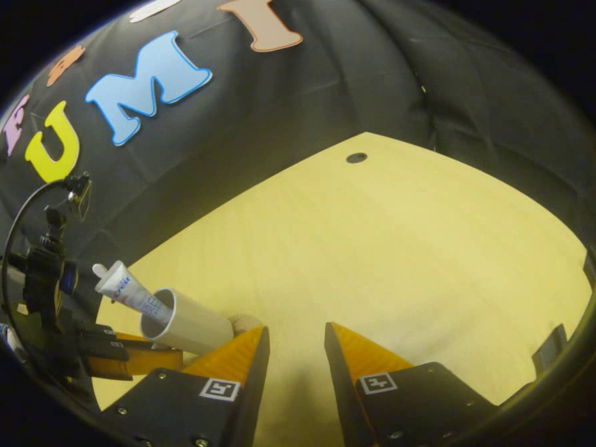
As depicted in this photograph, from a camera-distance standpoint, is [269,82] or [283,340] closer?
[283,340]

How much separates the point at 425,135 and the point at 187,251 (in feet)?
2.710

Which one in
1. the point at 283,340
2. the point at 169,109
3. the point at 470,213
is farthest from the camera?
the point at 169,109

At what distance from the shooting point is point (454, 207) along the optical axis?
25.6 cm

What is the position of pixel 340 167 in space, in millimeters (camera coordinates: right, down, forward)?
(101, -149, 483)

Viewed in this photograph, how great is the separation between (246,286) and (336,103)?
23.65 inches

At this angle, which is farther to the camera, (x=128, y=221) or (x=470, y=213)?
(x=128, y=221)

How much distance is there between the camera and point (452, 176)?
0.998ft

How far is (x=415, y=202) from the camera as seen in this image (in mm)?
300

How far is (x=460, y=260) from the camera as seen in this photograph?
0.647 feet

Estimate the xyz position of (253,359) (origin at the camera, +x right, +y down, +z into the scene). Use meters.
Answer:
(-0.024, 0.084, 0.094)

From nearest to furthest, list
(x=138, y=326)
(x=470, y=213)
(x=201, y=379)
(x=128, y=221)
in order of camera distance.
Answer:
(x=201, y=379) → (x=470, y=213) → (x=138, y=326) → (x=128, y=221)

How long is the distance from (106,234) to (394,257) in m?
0.875

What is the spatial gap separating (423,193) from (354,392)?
335 mm

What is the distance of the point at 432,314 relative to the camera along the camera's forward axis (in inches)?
6.65

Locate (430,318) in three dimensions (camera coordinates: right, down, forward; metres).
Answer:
(0.136, 0.106, 0.167)

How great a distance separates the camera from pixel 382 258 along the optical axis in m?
0.252

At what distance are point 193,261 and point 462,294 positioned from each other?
0.487 m

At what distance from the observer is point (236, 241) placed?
0.417m

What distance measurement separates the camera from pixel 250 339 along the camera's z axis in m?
0.118

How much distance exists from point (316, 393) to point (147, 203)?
697 millimetres

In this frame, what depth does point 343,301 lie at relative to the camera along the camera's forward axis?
22.7 cm

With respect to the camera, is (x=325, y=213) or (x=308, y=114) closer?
(x=325, y=213)
